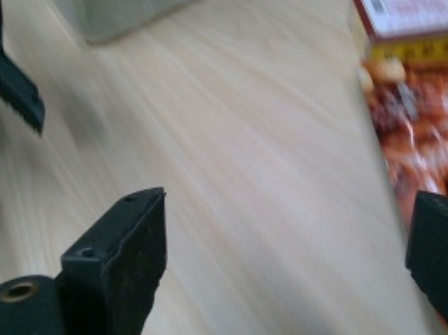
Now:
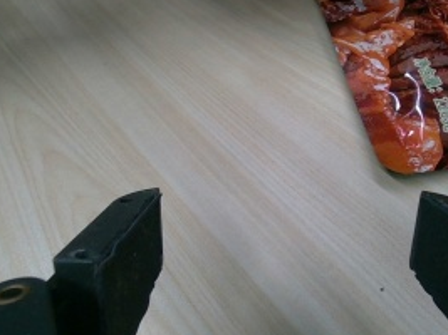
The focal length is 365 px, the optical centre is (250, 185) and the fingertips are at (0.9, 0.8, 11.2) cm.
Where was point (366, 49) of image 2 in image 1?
[419, 167]
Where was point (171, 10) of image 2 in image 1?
[209, 97]
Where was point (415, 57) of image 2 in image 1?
out of view
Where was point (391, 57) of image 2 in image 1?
out of view
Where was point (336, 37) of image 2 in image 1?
[386, 149]
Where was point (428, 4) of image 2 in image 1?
out of view
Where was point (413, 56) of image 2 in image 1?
out of view
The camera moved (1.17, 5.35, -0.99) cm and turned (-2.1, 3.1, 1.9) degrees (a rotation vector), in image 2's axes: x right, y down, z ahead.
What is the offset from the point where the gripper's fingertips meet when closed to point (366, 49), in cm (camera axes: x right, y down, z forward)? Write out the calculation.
In image 1: (419, 167)
Lens distortion: small
Without the rotation = (419, 167) rotated by (2.1, -3.1, -1.9) degrees = (395, 149)
Disparity in y = 149 − 49 = 100 px
Pixels from centre = 149 − 185 = -36 px
Depth = (focal length × move down − pixels from centre × move ahead) ÷ disparity = (365 × 5.35 − (-36) × (-0.99)) ÷ 100 = (1952.75 − 35.64) ÷ 100 = 1917.11 ÷ 100 = 19.2 cm
Right of the camera = (x − centre x) × depth ÷ focal length = (366 − 250) × 19.2 ÷ 365 = 6.1 cm
Down from the camera = (y − centre y) × depth ÷ focal length = (49 − 185) × 19.2 ÷ 365 = -7.2 cm
From the fingertips = (right, down, depth) − fingertips = (6.1, -7.2, 19.2) − (0.9, 0.8, 11.2) = (5.2, -8.0, 8.0) cm
Would the fingertips close on that exact spot? no
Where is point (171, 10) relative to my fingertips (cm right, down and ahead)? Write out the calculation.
In image 1: (209, 97)
Lens distortion: small
Without the rotation = (209, 97) rotated by (2.1, -3.1, -1.9) degrees = (185, 84)
Disparity in y = 84 − 10 = 74 px
Pixels from centre = 84 − 185 = -101 px
Depth = (focal length × move down − pixels from centre × move ahead) ÷ disparity = (365 × 5.35 − (-101) × (-0.99)) ÷ 74 = (1952.75 − 99.99) ÷ 74 = 1852.76 ÷ 74 = 25.0 cm
Right of the camera = (x − centre x) × depth ÷ focal length = (171 − 250) × 25.0 ÷ 365 = -5.4 cm
Down from the camera = (y − centre y) × depth ÷ focal length = (10 − 185) × 25.0 ÷ 365 = -12.0 cm
From the fingertips = (right, down, depth) − fingertips = (-5.4, -12.0, 25.0) − (0.9, 0.8, 11.2) = (-6.3, -12.8, 13.8) cm
Would the fingertips close on that exact spot? no
